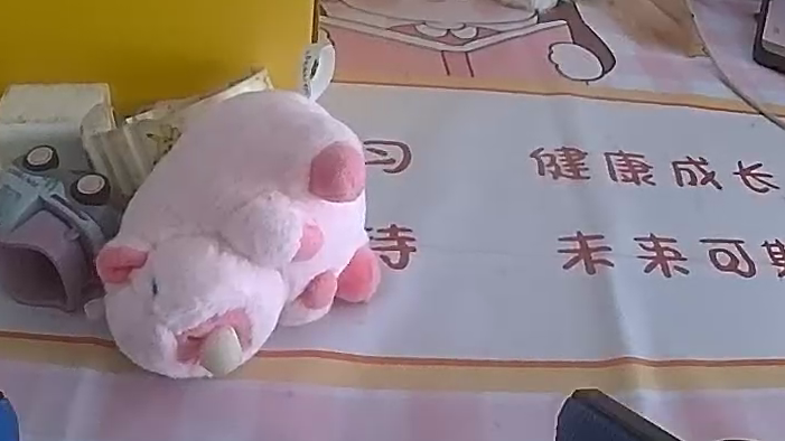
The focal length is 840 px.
1. Can you estimate how wide the pink plush pig actually is?
To grasp the pink plush pig, the gripper must open about 95 millimeters.
2. Please tell me the depth of the pink plush pig as seen from the camera.
The distance between the lens and the pink plush pig is 262 millimeters.
